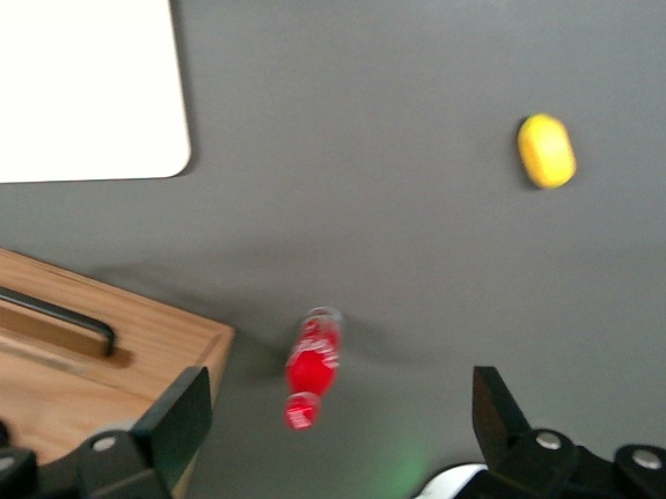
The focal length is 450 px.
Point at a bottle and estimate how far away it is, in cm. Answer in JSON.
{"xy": [309, 369], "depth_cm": 47.3}
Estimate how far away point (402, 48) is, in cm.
50.0
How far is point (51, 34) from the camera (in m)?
0.50
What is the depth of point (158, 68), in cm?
50.6
